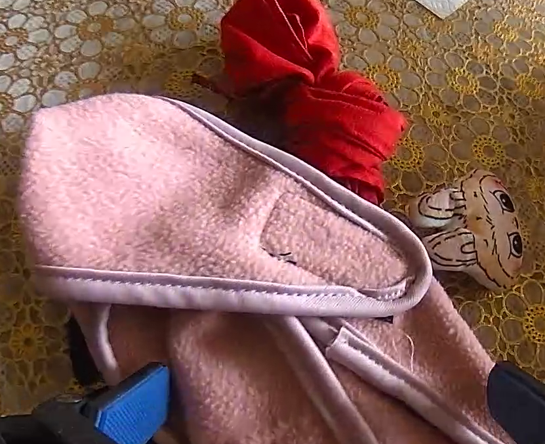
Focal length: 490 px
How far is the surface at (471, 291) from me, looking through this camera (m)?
0.198
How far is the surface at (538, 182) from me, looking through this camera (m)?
0.226
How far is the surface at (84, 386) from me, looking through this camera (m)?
0.166
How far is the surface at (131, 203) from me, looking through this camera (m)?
0.151
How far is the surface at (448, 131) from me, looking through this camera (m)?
0.231
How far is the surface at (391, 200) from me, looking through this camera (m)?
0.211
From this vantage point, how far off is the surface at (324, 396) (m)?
0.138
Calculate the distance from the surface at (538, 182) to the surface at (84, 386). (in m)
0.231
